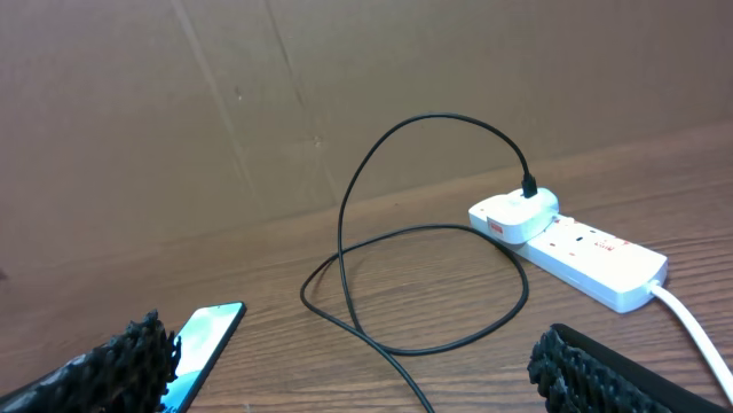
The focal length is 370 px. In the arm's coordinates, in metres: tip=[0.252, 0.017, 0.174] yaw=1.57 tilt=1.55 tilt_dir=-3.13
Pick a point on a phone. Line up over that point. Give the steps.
Phone: pixel (210, 327)
Going straight down, the gripper lands: below the image
Error right in the image ≈ -0.242 m
Error up in the image ≈ 0.254 m
Image right, in the arm's axes = (cos(yaw), sin(yaw)) = (cos(1.57), sin(1.57)) = (0.001, 1.000)
Image up, in the arm's axes = (-sin(yaw), cos(yaw)) = (-1.000, 0.001)
Move = error right · image right + error up · image up = -0.242 · (0.001, 1.000) + 0.254 · (-1.000, 0.001) = (-0.254, -0.242) m
Goal = tip + move = (0.252, 0.017) + (-0.254, -0.242) = (-0.002, -0.225) m
Length of the move = √((-0.254)² + (-0.242)²) = 0.351 m
Lined up to begin with (within 0.02 m)? 0.351 ≥ 0.02, so no
